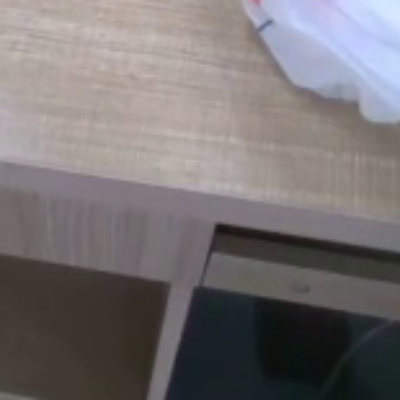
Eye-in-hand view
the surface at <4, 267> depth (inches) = 39
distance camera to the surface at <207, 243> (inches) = 19
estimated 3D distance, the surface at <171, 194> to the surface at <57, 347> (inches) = 24
